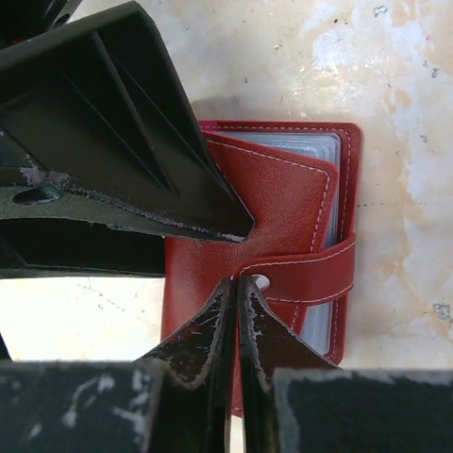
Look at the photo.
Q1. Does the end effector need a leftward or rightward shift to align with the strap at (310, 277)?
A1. right

